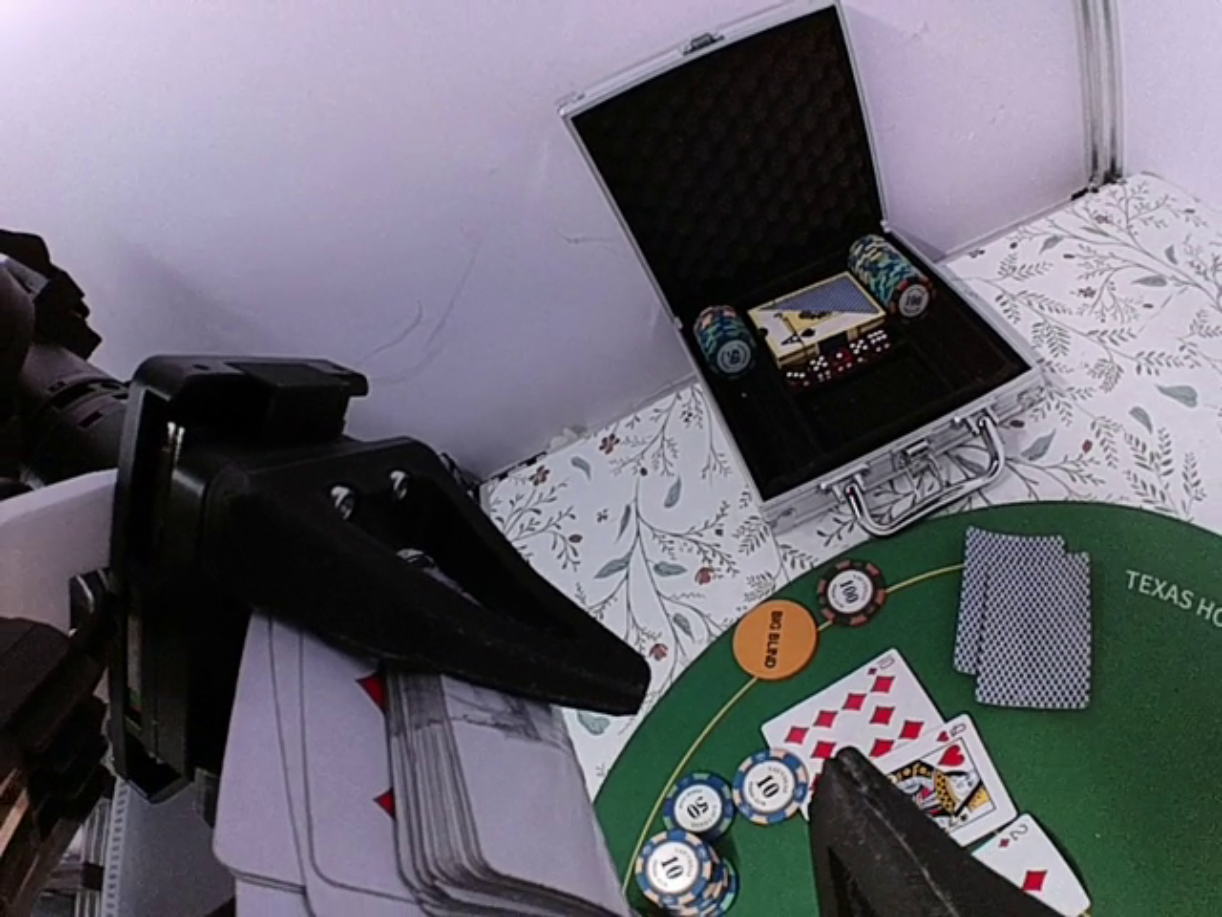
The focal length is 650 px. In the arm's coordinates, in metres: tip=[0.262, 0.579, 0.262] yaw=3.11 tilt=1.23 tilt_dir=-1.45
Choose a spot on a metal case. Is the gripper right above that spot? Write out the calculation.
Metal case: at (625, 100)
Spot straight below the gripper: (827, 880)
Gap right in the picture ~ 0.004 m
Gap up in the picture ~ 0.393 m
Picture right, in the arm's axes = (cos(yaw), sin(yaw)) = (cos(3.11), sin(3.11)) = (-1.000, 0.032)
Picture up, in the arm's axes = (-sin(yaw), cos(yaw)) = (-0.032, -1.000)
Move = gap right * picture right + gap up * picture up = 0.004 * (-1.000, 0.032) + 0.393 * (-0.032, -1.000) = (-0.017, -0.393) m
Goal = tip + move = (0.262, 0.579) + (-0.017, -0.393) = (0.245, 0.186) m
Distance to move = sqrt((-0.017)**2 + (-0.393)**2) = 0.393 m
Lined up (within 0.02 m)? 0.393 >= 0.02, so no
